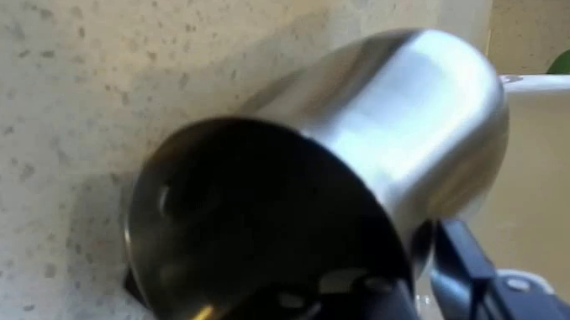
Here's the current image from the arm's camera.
the point at column 470, row 276 z-depth	12 centimeters.
camera depth of the point at column 409, row 199	15 centimeters.
distance from camera to the point at column 428, row 217	15 centimeters.
